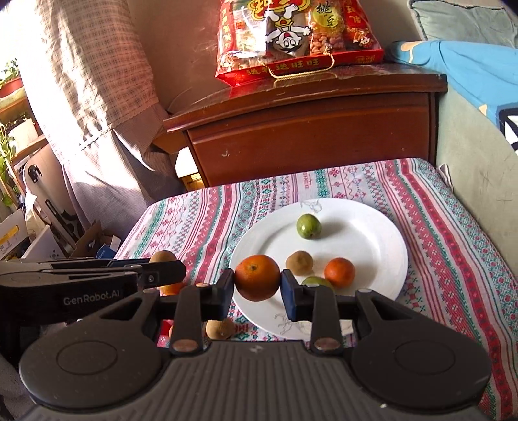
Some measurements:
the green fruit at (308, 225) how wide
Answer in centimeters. 3.1 cm
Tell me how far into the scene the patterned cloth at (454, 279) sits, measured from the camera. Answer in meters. 0.177 m
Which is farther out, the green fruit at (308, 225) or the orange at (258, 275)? The green fruit
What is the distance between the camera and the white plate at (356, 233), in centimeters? 27.9 cm
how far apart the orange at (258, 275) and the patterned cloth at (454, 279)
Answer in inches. 8.1 in
